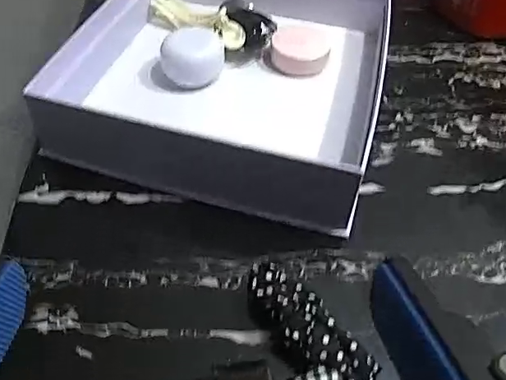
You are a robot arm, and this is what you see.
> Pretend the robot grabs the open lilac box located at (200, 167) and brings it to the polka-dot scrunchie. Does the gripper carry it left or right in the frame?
right
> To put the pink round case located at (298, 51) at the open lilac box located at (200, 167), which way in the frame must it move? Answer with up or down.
down
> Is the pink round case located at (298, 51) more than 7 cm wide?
no
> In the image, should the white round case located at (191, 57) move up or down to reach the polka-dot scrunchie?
down
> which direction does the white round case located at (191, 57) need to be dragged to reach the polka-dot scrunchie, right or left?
right
